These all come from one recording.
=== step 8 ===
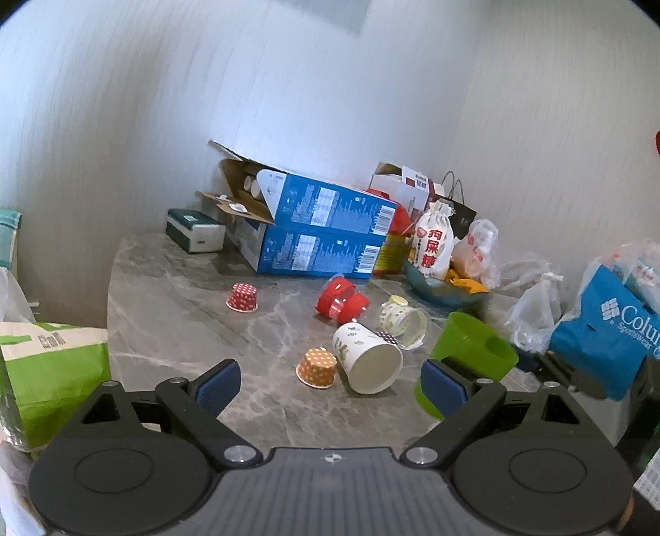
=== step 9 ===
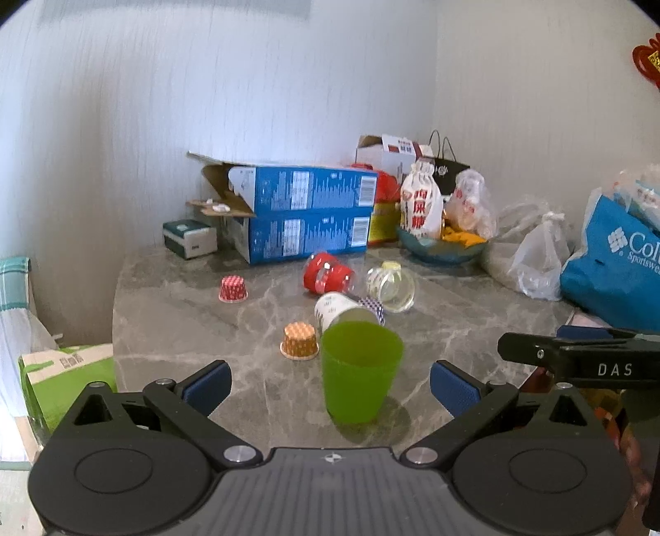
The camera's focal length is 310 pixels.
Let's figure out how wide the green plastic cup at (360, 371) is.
0.064 m
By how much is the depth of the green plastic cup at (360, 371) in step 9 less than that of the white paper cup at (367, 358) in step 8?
0.098 m
